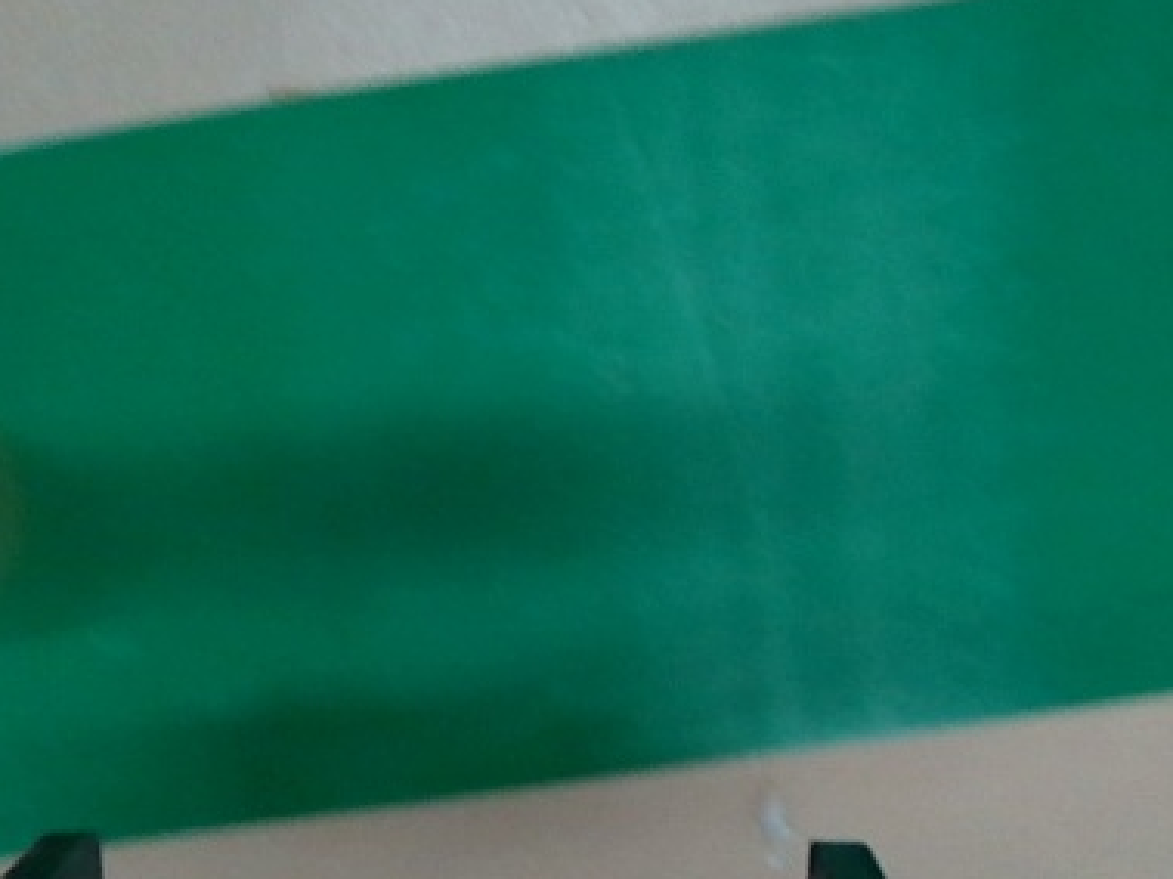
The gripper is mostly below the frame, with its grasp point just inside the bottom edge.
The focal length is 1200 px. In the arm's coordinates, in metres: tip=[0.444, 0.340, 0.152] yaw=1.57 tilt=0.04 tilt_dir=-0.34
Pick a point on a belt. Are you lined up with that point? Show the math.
Belt: pixel (790, 468)
Where the gripper would land: (495, 662)
Gap right in the image ≈ 0.060 m
Gap up in the image ≈ 0.040 m
Image right, in the arm's axes = (cos(yaw), sin(yaw)) = (cos(1.57), sin(1.57)) = (0.001, 1.000)
Image up, in the arm's axes = (-sin(yaw), cos(yaw)) = (-1.000, 0.001)
Move = gap right × image right + gap up × image up = 0.060 × (0.001, 1.000) + 0.040 × (-1.000, 0.001) = (-0.040, 0.060) m
Goal = tip + move = (0.444, 0.340) + (-0.040, 0.060) = (0.404, 0.400) m
Length of the move = √((-0.040)² + 0.060²) = 0.072 m
Lined up (within 0.02 m)? 0.072 ≥ 0.02, so no
